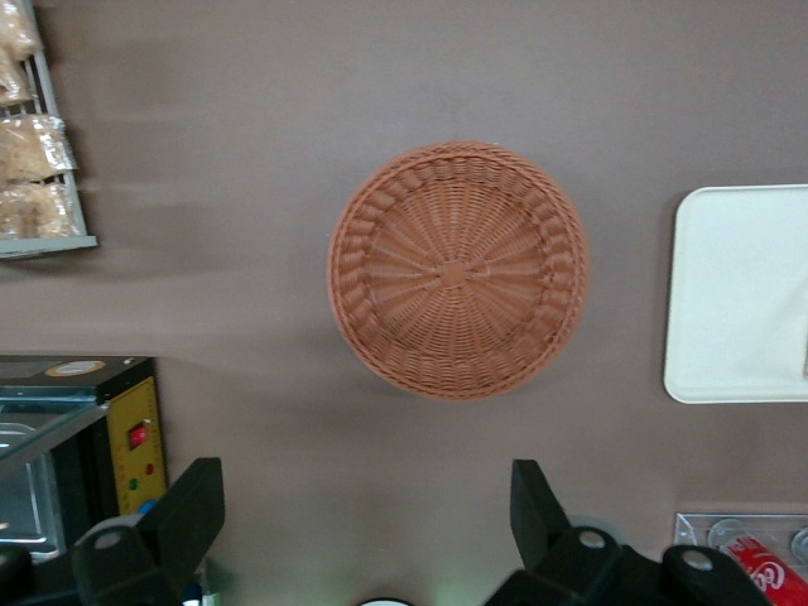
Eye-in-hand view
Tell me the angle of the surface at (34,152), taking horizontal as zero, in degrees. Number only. 5
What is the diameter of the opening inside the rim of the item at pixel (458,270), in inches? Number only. 11
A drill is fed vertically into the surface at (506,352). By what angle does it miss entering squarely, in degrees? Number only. 37
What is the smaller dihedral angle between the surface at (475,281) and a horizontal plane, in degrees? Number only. 1
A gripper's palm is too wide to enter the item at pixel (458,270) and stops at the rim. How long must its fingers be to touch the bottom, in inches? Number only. 2
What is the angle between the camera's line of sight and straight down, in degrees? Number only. 11
